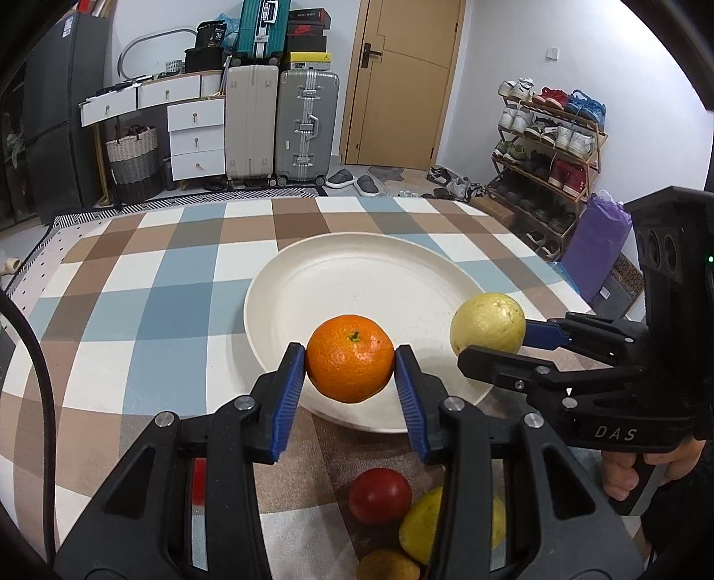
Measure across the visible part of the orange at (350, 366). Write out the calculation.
True size ≈ 3.9 cm
Edges: (350, 314), (350, 402)
Size in pixels = 402 − 314 = 88 px
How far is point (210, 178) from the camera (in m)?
1.652
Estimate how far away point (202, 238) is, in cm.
31.3
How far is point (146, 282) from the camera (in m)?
0.238
